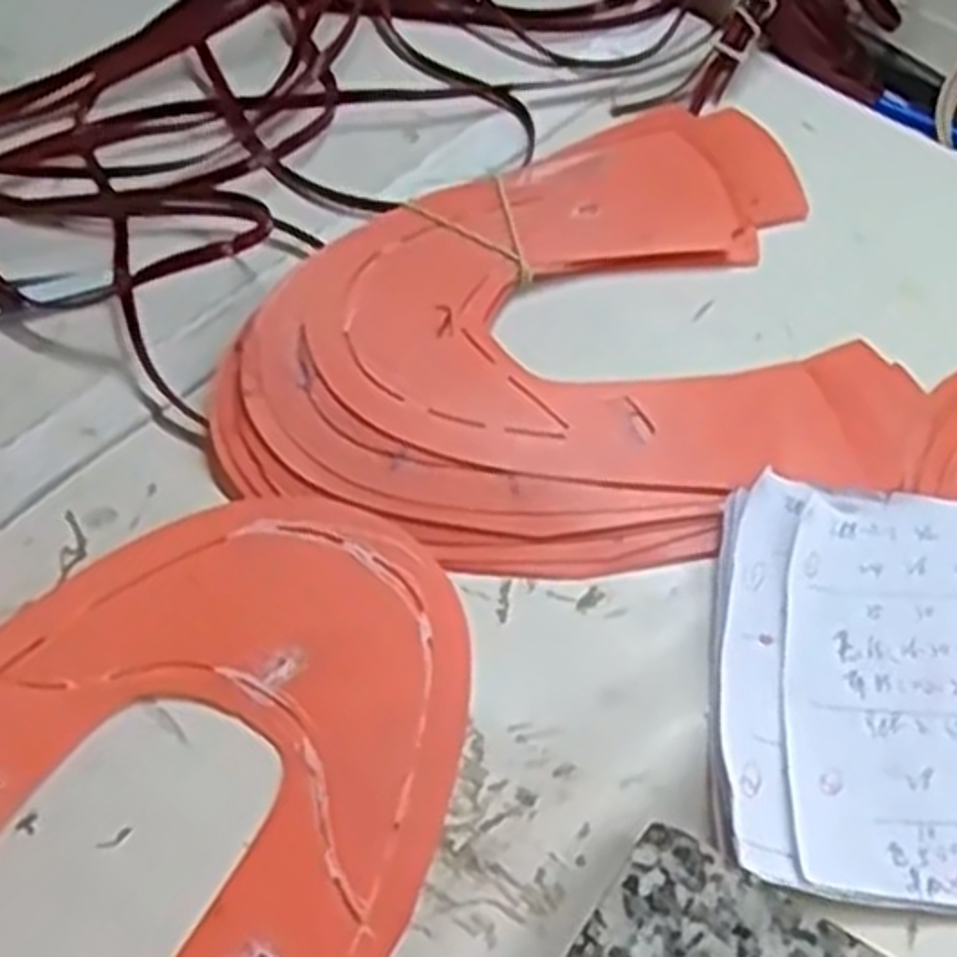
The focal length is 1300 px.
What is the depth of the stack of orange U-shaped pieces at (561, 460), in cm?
51.8
